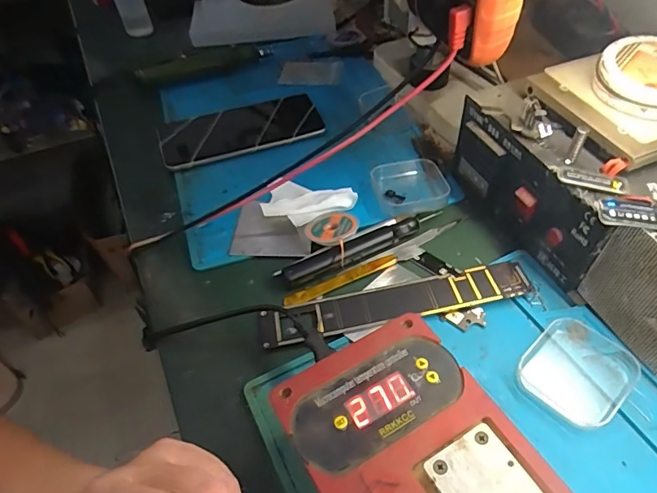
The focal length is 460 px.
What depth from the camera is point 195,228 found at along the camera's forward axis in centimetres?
40.3

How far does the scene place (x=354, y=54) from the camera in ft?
1.89

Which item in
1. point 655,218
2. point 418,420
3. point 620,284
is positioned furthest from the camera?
point 620,284

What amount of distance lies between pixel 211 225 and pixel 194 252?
1.33 inches

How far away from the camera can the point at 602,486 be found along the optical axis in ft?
0.80

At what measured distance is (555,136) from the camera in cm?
32.6

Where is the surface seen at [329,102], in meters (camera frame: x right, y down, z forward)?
(0.003, -0.159, 0.535)

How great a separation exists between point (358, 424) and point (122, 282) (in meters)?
1.11

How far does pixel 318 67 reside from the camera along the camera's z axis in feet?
1.84

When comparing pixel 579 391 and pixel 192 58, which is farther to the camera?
pixel 192 58

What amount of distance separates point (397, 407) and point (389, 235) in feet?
0.57

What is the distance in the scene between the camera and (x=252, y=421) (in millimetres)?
292

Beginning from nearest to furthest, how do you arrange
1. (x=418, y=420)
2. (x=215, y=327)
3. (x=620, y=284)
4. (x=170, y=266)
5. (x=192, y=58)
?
(x=418, y=420)
(x=620, y=284)
(x=215, y=327)
(x=170, y=266)
(x=192, y=58)

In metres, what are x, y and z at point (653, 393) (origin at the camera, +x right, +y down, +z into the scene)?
(0.211, 0.095, 0.272)

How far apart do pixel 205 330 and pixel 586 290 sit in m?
0.28

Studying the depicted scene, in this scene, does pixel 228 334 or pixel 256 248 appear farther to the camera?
pixel 256 248

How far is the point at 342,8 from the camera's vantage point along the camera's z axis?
0.64 m

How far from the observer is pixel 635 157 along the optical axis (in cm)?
28.4

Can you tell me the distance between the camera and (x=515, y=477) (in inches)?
7.89

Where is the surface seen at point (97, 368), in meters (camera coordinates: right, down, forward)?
(-0.542, 0.292, 1.108)

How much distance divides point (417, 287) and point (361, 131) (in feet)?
0.40

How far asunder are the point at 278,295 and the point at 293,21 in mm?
382

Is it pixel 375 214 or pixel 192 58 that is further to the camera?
pixel 192 58
